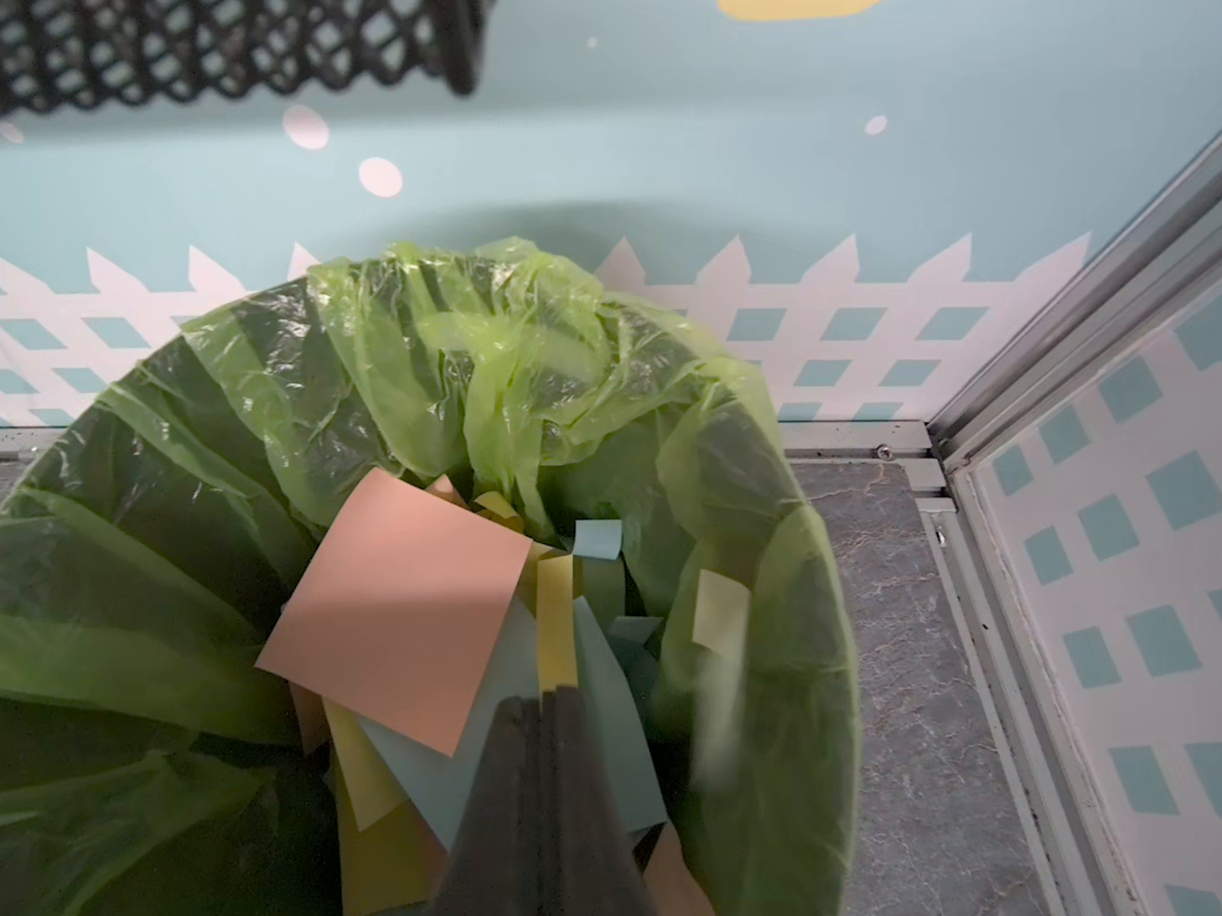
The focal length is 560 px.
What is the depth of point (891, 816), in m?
0.305
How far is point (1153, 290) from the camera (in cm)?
28.6
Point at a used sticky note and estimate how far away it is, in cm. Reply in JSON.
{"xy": [374, 787], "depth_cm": 20.4}
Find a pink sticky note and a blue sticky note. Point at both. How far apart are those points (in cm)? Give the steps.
Pink sticky note: at (390, 623), depth: about 20.9 cm
Blue sticky note: at (597, 546), depth: about 22.6 cm
Difference across the image: about 8.2 cm
Depth difference = 22.6 - 20.9 = 1.7 cm
Total distance = sqrt(difference across the image^2 + depth difference^2) = sqrt(8.2^2 + 1.7^2) = 8.4 cm
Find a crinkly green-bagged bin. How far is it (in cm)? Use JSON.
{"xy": [94, 790], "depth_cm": 15.5}
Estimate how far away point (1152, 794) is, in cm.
31.4
